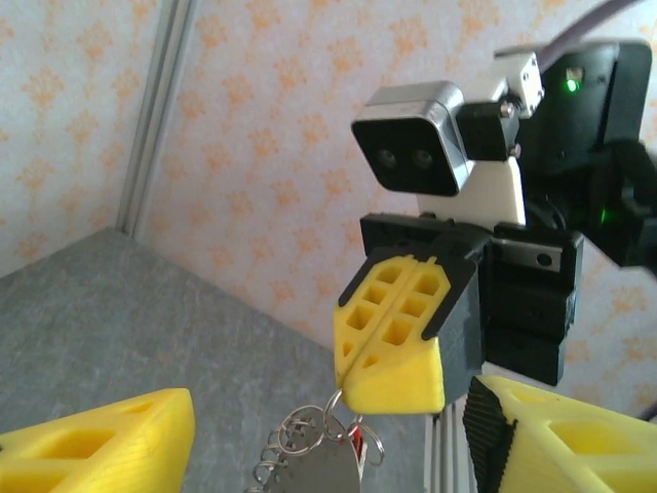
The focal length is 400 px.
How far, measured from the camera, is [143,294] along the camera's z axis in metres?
0.679

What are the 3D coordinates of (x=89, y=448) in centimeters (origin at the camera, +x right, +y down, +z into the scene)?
(-4.2, 3.6, 7.1)

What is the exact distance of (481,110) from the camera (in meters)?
0.148

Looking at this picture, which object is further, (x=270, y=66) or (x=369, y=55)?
(x=270, y=66)

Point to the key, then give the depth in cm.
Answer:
(356, 431), 16.0 cm

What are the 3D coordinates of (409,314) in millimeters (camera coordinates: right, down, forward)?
(33, 26, 156)

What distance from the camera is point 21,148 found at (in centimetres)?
51.4

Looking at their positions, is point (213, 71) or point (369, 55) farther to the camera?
point (213, 71)

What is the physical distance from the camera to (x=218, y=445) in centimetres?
52.4

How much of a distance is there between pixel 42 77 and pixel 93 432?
0.573m

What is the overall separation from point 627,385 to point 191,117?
856 millimetres

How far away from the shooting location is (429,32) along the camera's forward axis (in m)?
0.561

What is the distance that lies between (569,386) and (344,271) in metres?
0.428

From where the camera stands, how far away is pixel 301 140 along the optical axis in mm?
670

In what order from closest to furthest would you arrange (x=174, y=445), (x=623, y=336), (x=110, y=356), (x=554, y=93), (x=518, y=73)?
1. (x=174, y=445)
2. (x=518, y=73)
3. (x=554, y=93)
4. (x=110, y=356)
5. (x=623, y=336)

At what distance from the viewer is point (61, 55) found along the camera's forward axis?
0.500m

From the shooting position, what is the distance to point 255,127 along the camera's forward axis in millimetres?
683

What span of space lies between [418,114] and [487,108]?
0.025 meters
